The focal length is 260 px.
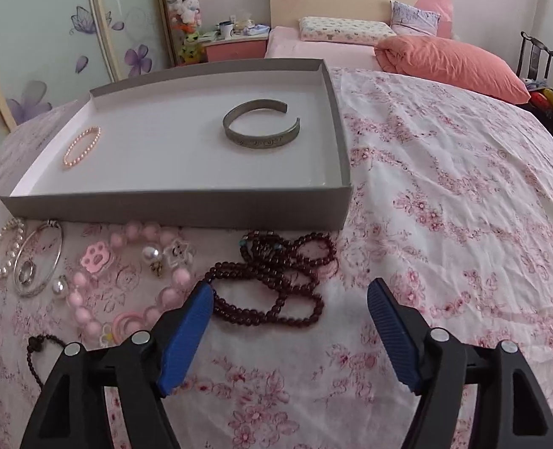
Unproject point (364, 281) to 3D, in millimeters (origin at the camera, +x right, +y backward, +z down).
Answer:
(45, -127, 30)

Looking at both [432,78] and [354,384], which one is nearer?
[354,384]

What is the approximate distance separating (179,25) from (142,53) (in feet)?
1.221

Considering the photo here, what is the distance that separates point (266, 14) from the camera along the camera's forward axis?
1537 mm

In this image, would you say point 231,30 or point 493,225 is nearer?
point 493,225

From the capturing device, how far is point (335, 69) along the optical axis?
0.302 m

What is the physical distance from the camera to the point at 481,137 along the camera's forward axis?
20.7cm

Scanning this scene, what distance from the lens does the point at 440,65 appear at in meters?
0.728

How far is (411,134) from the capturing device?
0.201 meters

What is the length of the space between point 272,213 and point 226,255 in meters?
0.035

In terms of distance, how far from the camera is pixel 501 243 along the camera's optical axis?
0.429 ft

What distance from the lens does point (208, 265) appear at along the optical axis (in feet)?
0.453

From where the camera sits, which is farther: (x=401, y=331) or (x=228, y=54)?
(x=228, y=54)

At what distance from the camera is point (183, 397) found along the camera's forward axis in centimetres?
9.6

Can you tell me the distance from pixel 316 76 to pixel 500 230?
9.18 inches

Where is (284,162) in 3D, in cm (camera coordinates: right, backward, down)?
(0.6, -18.3, -4.4)

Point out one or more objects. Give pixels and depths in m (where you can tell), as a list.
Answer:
- thin silver bangle (59,246)
- small dark bead cord (40,348)
- white pearl bracelet (4,250)
- pink paw charm (94,259): 0.133 m
- silver cuff (262,128): 0.210 m
- dark red bead string (276,280)

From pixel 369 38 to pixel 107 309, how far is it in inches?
70.15
